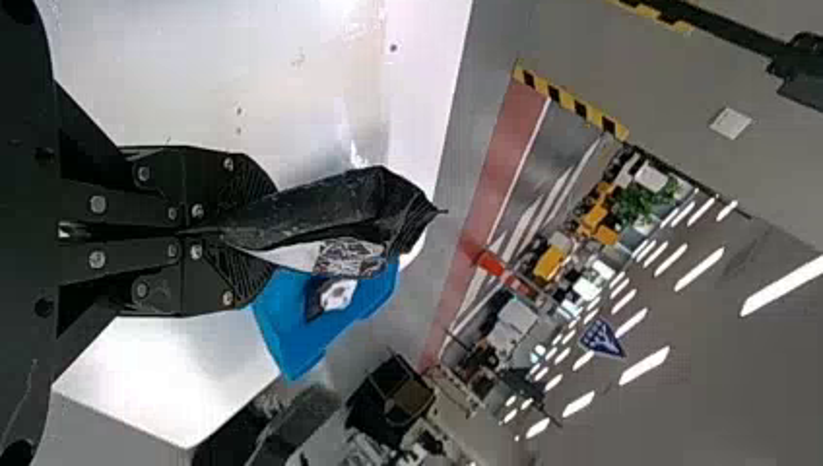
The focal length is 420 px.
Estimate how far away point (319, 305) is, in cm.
61.8
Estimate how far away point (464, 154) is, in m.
2.90
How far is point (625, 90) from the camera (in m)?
2.22
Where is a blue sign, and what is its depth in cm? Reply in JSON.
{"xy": [598, 340], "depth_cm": 445.7}
